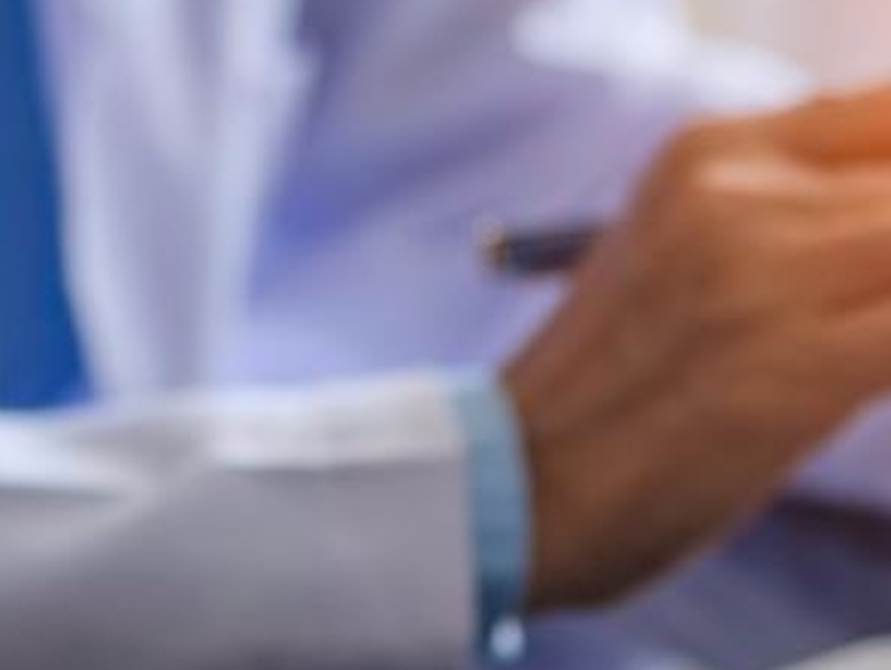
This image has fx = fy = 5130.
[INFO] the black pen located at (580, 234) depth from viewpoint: 1202 millimeters.
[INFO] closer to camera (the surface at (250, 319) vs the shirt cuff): The shirt cuff.
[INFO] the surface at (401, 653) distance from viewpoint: 1030 millimeters.
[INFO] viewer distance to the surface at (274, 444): 1054 millimeters.
